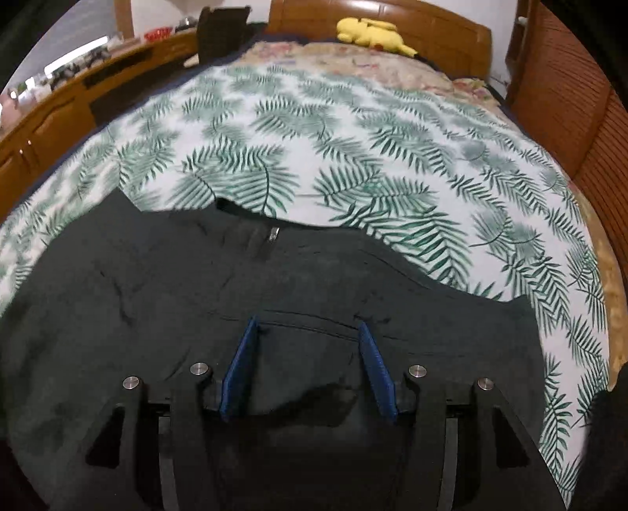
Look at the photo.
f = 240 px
camera to the spot at pixel (x=146, y=258) distance pls
6.6 inches.
For this image, determine the depth of the spot at pixel (x=353, y=85).
22.2 inches.
For this image, is the camera closer to the spot at pixel (x=373, y=213) or not, when compared with the spot at pixel (x=216, y=134)?
Yes.
Which has the larger distance to the camera, the spot at pixel (x=453, y=110) or the spot at pixel (x=465, y=137)?
The spot at pixel (x=453, y=110).
distance from camera to the spot at pixel (x=498, y=202)?
10.8 inches.
